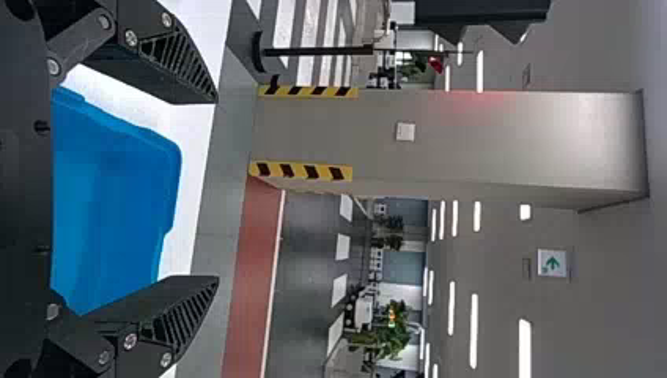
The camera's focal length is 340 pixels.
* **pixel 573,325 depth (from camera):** 292.1 centimeters
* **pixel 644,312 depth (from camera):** 216.5 centimeters
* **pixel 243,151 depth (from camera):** 254.1 centimeters
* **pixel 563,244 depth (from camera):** 317.0 centimeters
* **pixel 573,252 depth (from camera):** 300.3 centimeters
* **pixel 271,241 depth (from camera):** 329.9 centimeters
